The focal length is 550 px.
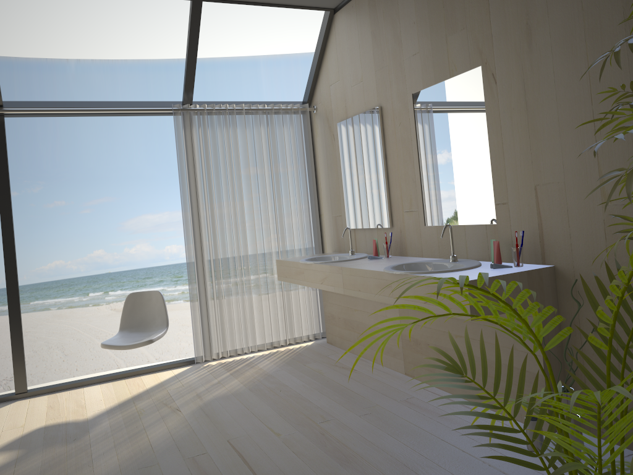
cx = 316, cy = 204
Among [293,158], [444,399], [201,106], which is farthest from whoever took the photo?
[293,158]

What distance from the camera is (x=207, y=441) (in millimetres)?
2845

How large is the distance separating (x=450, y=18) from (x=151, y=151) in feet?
39.9

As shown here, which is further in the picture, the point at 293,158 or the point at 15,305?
the point at 293,158

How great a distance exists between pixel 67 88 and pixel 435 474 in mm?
13784

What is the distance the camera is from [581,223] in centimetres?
247

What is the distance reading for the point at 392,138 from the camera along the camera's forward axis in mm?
3813

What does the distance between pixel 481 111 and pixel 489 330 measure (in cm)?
118

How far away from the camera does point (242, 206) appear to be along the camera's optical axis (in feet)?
15.0

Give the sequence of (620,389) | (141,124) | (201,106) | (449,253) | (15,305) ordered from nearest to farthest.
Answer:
1. (620,389)
2. (449,253)
3. (15,305)
4. (201,106)
5. (141,124)

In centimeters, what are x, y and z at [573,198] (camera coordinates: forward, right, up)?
(250, 117, 3)

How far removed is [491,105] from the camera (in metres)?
2.92

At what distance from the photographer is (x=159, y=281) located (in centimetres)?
1415

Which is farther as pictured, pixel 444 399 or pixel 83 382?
pixel 83 382

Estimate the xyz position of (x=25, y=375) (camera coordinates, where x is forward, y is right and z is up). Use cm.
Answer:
(395, -210, -123)

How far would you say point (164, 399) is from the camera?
362 centimetres

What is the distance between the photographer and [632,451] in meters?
2.33

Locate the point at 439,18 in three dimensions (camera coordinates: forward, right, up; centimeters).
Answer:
(325, 73, 110)

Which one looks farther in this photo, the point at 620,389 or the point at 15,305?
the point at 15,305

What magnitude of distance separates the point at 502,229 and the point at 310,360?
198 centimetres

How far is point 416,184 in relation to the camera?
11.8 ft

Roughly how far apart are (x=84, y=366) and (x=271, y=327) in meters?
10.7

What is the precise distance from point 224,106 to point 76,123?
1058 cm
